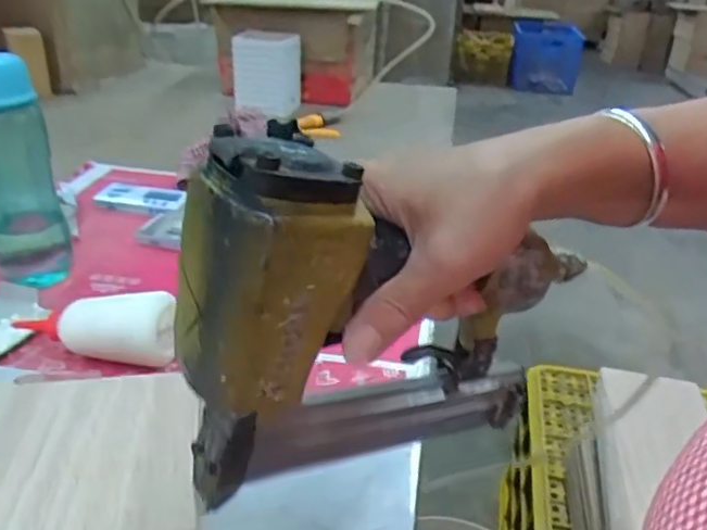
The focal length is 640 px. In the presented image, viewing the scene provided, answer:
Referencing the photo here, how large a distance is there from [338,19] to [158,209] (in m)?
0.654

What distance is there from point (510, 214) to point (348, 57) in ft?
3.851

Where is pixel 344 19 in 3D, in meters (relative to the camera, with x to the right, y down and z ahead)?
(-0.017, -0.502, 1.301)

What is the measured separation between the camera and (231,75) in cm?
140.2

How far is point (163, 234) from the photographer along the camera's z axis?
808 millimetres

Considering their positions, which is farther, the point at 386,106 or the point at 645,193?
the point at 386,106

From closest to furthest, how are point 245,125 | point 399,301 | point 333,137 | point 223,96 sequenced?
point 399,301 → point 245,125 → point 333,137 → point 223,96

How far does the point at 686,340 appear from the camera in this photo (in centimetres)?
177.4

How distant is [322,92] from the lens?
1397 mm

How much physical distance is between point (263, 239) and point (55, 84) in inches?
51.71

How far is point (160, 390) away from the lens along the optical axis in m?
0.388

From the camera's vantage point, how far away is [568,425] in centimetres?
108.1

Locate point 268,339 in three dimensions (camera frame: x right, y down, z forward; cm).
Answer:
(-3.1, 2.7, 23.7)

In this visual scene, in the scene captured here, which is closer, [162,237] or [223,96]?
[162,237]

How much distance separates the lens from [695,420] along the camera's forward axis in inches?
28.02

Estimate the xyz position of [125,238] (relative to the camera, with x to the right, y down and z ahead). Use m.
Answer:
(-0.284, -0.033, 0.804)

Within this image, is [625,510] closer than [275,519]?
No

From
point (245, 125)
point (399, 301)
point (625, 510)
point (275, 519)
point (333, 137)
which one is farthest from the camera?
point (333, 137)

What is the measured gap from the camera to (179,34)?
257.3cm

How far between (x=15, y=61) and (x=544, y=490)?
88.1cm

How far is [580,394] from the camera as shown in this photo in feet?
3.742

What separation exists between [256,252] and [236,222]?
0.012 metres

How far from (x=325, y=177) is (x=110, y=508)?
20.2 cm
